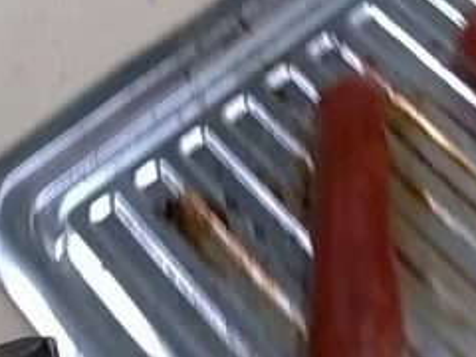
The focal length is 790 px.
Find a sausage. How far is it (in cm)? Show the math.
Position in the image: (356, 304)
Endpoints: (310, 307), (401, 312)
Apparent size = sqrt((401 - 310)^2 + (312 - 307)^2) = 91 px
Actual size ≈ 1.7 cm
Depth = focal length * actual size / apparent size = 790 * 1.7 / 91 = 14.8 cm
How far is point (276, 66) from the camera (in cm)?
18.5
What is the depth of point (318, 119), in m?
0.17
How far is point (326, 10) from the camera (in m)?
0.19
